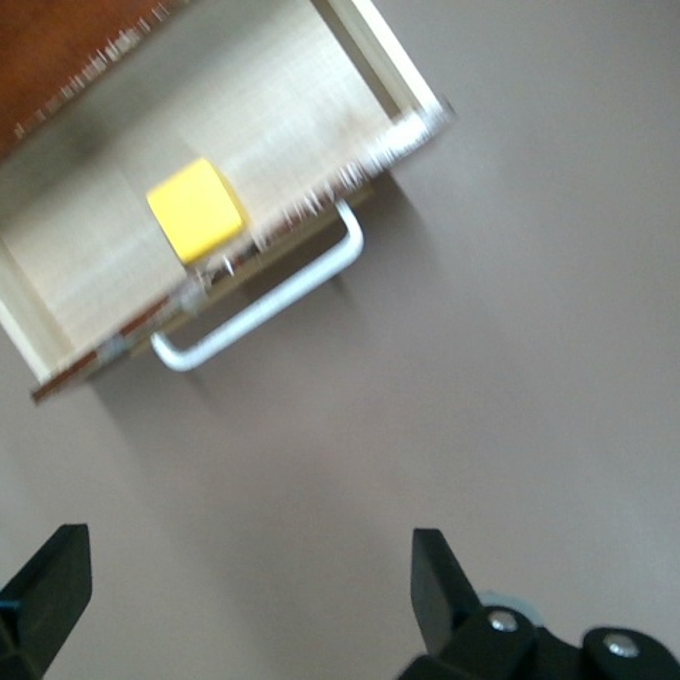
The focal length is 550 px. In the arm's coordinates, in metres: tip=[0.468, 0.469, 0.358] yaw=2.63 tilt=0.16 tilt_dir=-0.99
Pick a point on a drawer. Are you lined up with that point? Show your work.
Drawer: at (299, 95)
Going straight down, the gripper lands at: (332, 388)
Error right in the image ≈ -0.014 m
Error up in the image ≈ 0.229 m
Image right, in the arm's axes = (cos(yaw), sin(yaw)) = (cos(2.63), sin(2.63)) = (-0.872, 0.490)
Image up, in the arm's axes = (-sin(yaw), cos(yaw)) = (-0.490, -0.872)
Move = error right × image right + error up × image up = -0.014 × (-0.872, 0.490) + 0.229 × (-0.490, -0.872) = (-0.100, -0.207) m
Target = tip + move = (0.468, 0.469) + (-0.100, -0.207) = (0.368, 0.262) m
Distance to move = √((-0.100)² + (-0.207)²) = 0.230 m
Lined up (within 0.02 m)? 0.230 ≥ 0.02, so no
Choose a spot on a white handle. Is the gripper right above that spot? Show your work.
White handle: at (343, 254)
Going straight down, the gripper lands at: (332, 388)
Error right in the image ≈ 0.018 m
Error up in the image ≈ 0.109 m
Image right, in the arm's axes = (cos(yaw), sin(yaw)) = (cos(2.63), sin(2.63)) = (-0.872, 0.490)
Image up, in the arm's axes = (-sin(yaw), cos(yaw)) = (-0.490, -0.872)
Move = error right × image right + error up × image up = 0.018 × (-0.872, 0.490) + 0.109 × (-0.490, -0.872) = (-0.069, -0.086) m
Target = tip + move = (0.468, 0.469) + (-0.069, -0.086) = (0.399, 0.383) m
Distance to move = √((-0.069)² + (-0.086)²) = 0.110 m
Lined up (within 0.02 m)? 0.110 ≥ 0.02, so no
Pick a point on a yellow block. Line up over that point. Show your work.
Yellow block: at (196, 206)
Going straight down, the gripper lands at: (332, 388)
Error right in the image ≈ -0.079 m
Error up in the image ≈ 0.143 m
Image right, in the arm's axes = (cos(yaw), sin(yaw)) = (cos(2.63), sin(2.63)) = (-0.872, 0.490)
Image up, in the arm's axes = (-sin(yaw), cos(yaw)) = (-0.490, -0.872)
Move = error right × image right + error up × image up = -0.079 × (-0.872, 0.490) + 0.143 × (-0.490, -0.872) = (-0.001, -0.163) m
Target = tip + move = (0.468, 0.469) + (-0.001, -0.163) = (0.467, 0.306) m
Distance to move = √((-0.001)² + (-0.163)²) = 0.163 m
Lined up before the move (within 0.02 m)? 0.163 ≥ 0.02, so no
